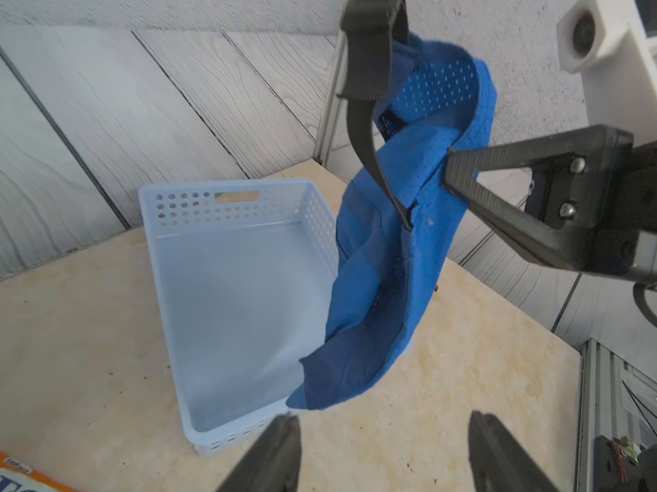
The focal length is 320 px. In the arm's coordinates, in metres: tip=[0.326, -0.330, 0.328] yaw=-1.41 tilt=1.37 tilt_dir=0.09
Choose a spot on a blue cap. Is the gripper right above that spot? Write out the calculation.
Blue cap: pixel (402, 243)
Spot straight below the gripper: below the picture
Error right in the picture ~ 0.014 m
Error up in the picture ~ 0.078 m
Picture right, in the arm's axes = (cos(yaw), sin(yaw)) = (cos(-1.41), sin(-1.41)) = (0.160, -0.987)
Picture up, in the arm's axes = (-sin(yaw), cos(yaw)) = (0.987, 0.160)
Move = error right * picture right + error up * picture up = 0.014 * (0.160, -0.987) + 0.078 * (0.987, 0.160) = (0.079, -0.001) m
New position = tip + move = (0.326, -0.330) + (0.079, -0.001) = (0.405, -0.331) m
Length of the move = sqrt(0.079**2 + (-0.001)**2) = 0.079 m
Lined up (within 0.02 m)? 0.079 >= 0.02, so no
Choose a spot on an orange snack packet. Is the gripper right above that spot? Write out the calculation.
Orange snack packet: pixel (16, 484)
Spot straight below the gripper: below the picture
Error right in the picture ~ -0.204 m
Error up in the picture ~ 0.043 m
Picture right, in the arm's axes = (cos(yaw), sin(yaw)) = (cos(-1.41), sin(-1.41)) = (0.160, -0.987)
Picture up, in the arm's axes = (-sin(yaw), cos(yaw)) = (0.987, 0.160)
Move = error right * picture right + error up * picture up = -0.204 * (0.160, -0.987) + 0.043 * (0.987, 0.160) = (0.010, 0.208) m
New position = tip + move = (0.326, -0.330) + (0.010, 0.208) = (0.336, -0.122) m
Length of the move = sqrt(0.010**2 + 0.208**2) = 0.208 m
Lined up (within 0.02 m)? 0.208 >= 0.02, so no
